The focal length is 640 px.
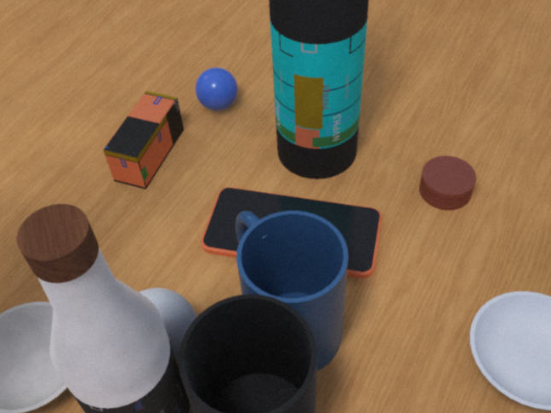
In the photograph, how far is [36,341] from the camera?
493 mm

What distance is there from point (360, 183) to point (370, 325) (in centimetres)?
14.6

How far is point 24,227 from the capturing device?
273 mm

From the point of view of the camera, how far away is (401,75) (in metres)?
0.679

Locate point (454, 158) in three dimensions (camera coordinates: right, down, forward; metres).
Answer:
(0.159, -0.043, 0.572)

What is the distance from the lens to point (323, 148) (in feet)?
1.838

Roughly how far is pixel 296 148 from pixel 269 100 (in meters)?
0.113

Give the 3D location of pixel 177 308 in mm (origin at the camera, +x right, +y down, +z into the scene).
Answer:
(-68, 71, 448)

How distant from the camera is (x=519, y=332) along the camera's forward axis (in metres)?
0.481

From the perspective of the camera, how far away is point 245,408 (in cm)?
45.3

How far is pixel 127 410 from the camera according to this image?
1.138ft

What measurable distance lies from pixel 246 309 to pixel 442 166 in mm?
256

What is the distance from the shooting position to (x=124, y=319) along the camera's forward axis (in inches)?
12.35

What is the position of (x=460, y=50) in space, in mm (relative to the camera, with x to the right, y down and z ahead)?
(202, -170, 701)

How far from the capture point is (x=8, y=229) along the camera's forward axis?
569 mm
